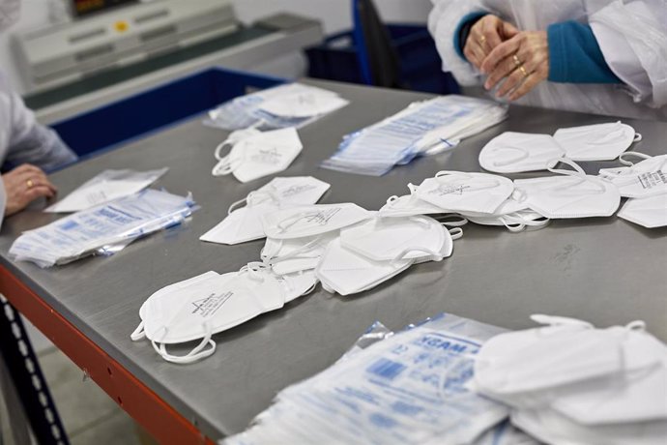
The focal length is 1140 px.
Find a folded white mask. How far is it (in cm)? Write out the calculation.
Position in the image: (560, 360)
Edge pixels: (475, 375), (658, 342)
Apparent size = √((658 − 475)² + (375 − 342)²) = 186 px
Real size ≈ 18.0 cm
Depth = focal length × real size ÷ apparent size = 1140 × 18.0 ÷ 186 = 110.3 cm
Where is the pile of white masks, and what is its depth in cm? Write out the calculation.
Position in the image: (214, 308)
Edge pixels: (130, 337), (312, 273)
Apparent size = √((312 − 130)² + (337 − 273)²) = 193 px
Real size ≈ 22.7 cm
Depth = focal length × real size ÷ apparent size = 1140 × 22.7 ÷ 193 = 134.1 cm
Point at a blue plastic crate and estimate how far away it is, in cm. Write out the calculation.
Position in the image: (157, 108)
Edge pixels: (64, 139), (284, 79)
Apparent size = √((284 − 64)² + (139 − 79)²) = 228 px
Real size ≈ 47.3 cm
Depth = focal length × real size ÷ apparent size = 1140 × 47.3 ÷ 228 = 236.5 cm
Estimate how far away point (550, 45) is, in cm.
165.9
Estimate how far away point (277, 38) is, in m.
2.96
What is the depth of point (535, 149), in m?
1.55
